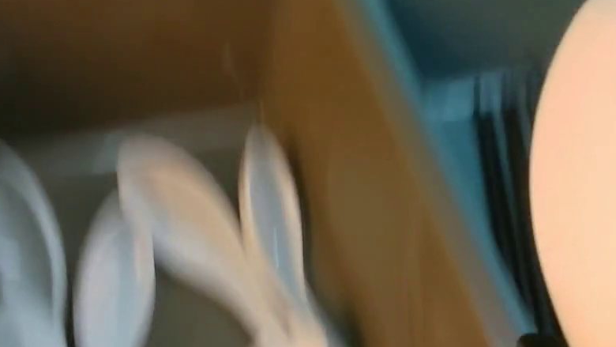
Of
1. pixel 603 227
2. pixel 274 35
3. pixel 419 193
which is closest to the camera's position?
pixel 603 227

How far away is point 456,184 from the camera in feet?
0.872

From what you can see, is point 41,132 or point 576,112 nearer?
point 576,112

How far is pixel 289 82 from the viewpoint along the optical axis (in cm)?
35.2

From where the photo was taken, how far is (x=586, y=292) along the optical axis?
3.78 inches

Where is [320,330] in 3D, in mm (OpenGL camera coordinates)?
(5, -66, -300)

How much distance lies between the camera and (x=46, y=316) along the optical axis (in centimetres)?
28.3

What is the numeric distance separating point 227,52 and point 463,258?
0.161 metres

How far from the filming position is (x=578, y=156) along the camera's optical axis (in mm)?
100

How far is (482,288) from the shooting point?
24.8cm

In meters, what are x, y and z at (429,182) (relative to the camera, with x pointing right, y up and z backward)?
(0.046, -0.003, -0.266)

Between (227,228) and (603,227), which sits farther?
(227,228)

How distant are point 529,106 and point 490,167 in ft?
0.175

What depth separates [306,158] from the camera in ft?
1.144

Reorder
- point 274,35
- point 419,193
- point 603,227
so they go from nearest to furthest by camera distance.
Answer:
point 603,227 → point 419,193 → point 274,35

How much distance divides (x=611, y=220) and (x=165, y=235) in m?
0.240

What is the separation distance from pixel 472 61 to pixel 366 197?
0.460ft

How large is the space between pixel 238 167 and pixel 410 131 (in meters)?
0.114

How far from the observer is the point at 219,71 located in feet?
1.171

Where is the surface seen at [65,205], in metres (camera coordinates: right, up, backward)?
(-0.109, -0.015, -0.334)

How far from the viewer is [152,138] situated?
0.363 m

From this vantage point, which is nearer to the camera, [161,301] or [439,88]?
[161,301]

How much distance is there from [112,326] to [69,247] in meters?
0.055
